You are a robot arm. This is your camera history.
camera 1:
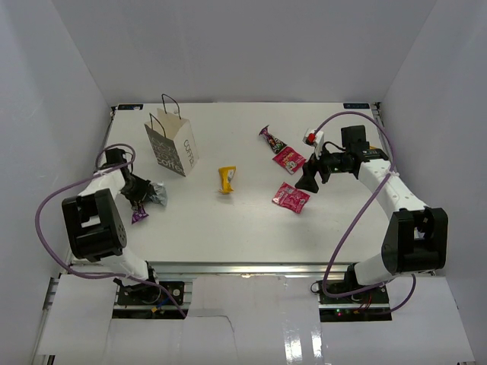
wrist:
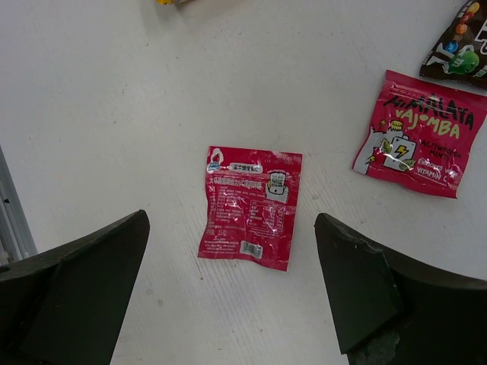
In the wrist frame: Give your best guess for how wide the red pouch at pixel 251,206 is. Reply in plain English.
I'd estimate 8.2 cm.
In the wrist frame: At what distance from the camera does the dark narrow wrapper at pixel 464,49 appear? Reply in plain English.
That's 24.8 cm.
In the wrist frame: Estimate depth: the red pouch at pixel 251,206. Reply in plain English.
It's 27.8 cm away.
